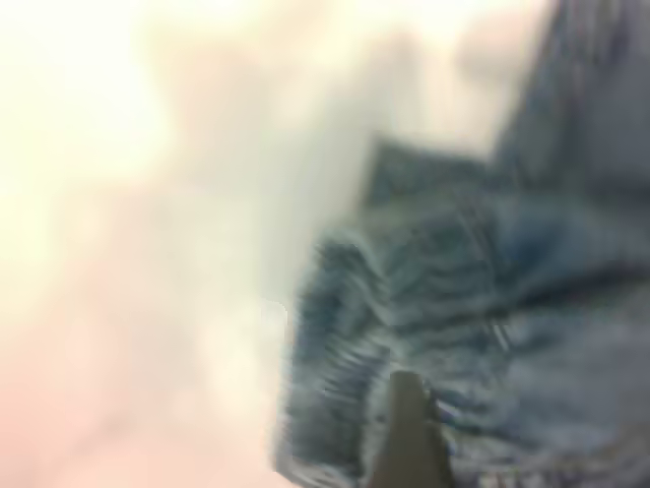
[request] I'm checking: the spot at (x=407, y=36) further than 500 millimeters from the camera? (Y/N)
[reply] N
[request] How far from the camera would you say the spot at (x=106, y=228) is? Use mm.
[reply] Around 311 millimeters
[request] Give the depth of the spot at (x=201, y=319) relative to the camera. Use mm.
[reply] Around 311 millimeters
[request] How far is the spot at (x=180, y=76) from the spot at (x=407, y=36)? Use mm.
[reply] Around 103 millimeters
[request] Distance from the spot at (x=105, y=92) to the spot at (x=282, y=94)? Use mm.
[reply] Around 87 millimeters
[request] Is the spot at (x=469, y=113) less than 100 millimeters out from the lens? (Y/N)
[reply] N
